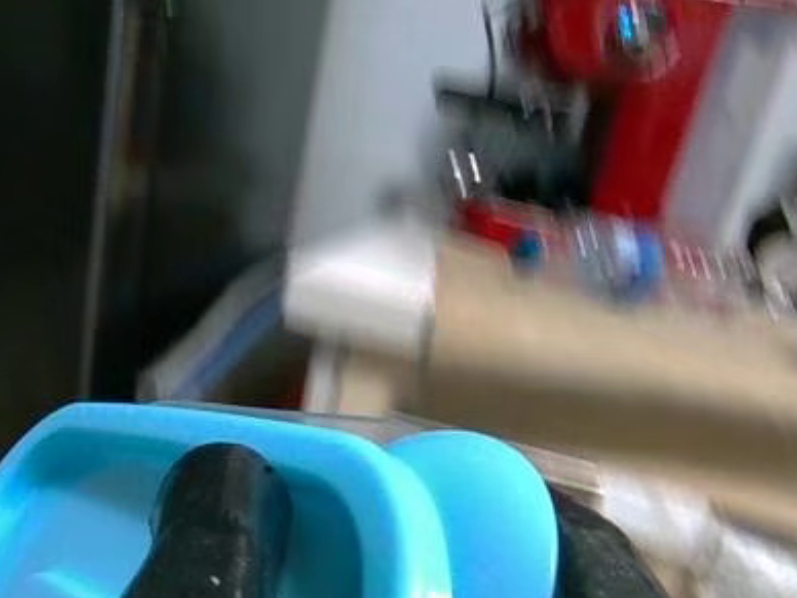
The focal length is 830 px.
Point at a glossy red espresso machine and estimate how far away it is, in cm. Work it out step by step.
Pixel: (676, 52)
Endpoints: (510, 47), (759, 118)
Span in the image = √((759 - 510)² + (118 - 47)²) = 259 px
Actual span ≈ 24.2 cm
Distance from the camera = focal length × actual span / span in the image = 830 × 24.2 / 259 = 77.6 cm
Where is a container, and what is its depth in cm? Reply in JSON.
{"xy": [420, 555], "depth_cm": 7.6}
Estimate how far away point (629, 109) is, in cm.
77.6
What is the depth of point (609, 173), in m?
0.796
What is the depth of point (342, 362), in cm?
55.7
